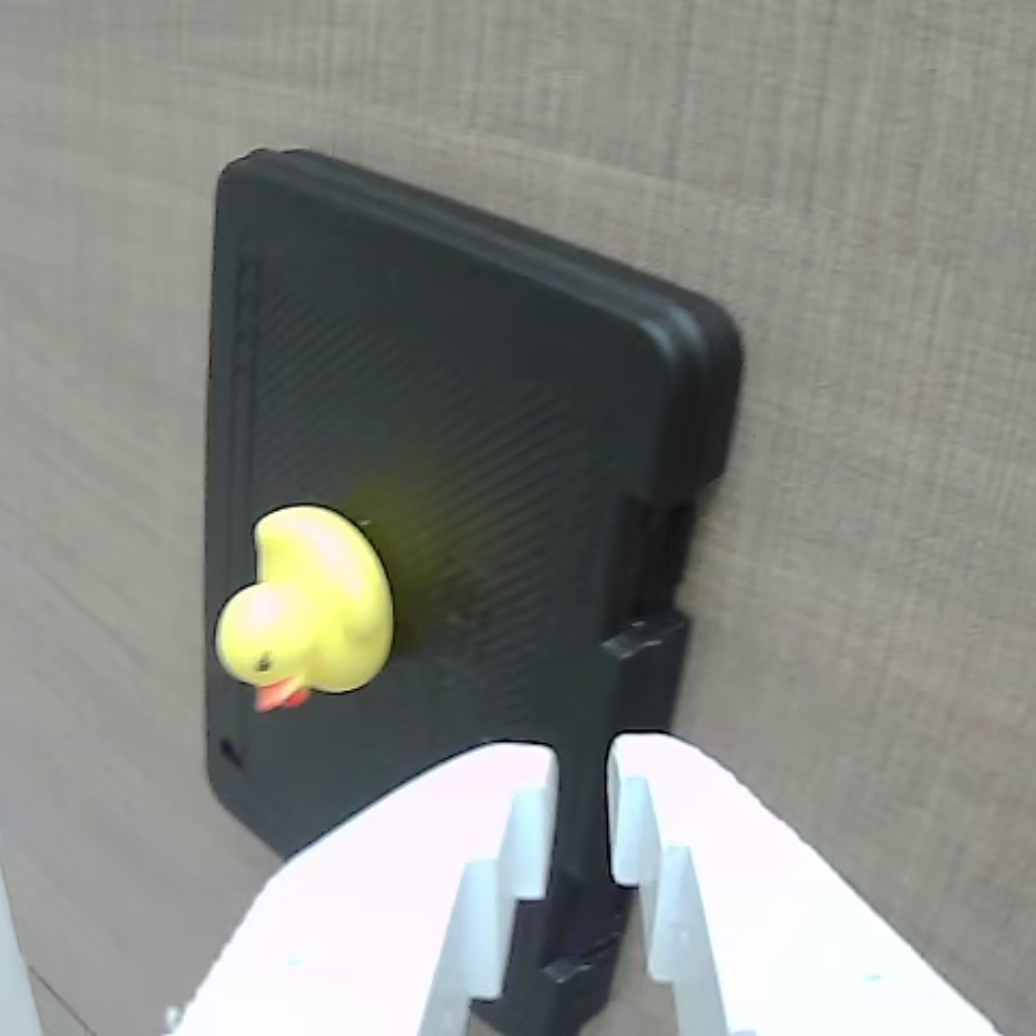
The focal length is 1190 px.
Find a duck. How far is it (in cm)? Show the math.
Location: (303, 631)
Edges: (273, 513), (323, 692)
Size in pixels = sqrt((323 - 273)^2 + (692 - 513)^2) = 186 px
Real size ≈ 3.4 cm
Depth = focal length * real size / size in pixels = 1190 * 3.4 / 186 = 21.8 cm
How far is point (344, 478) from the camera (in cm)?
21.5
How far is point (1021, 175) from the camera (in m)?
0.147
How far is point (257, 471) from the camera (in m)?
0.231
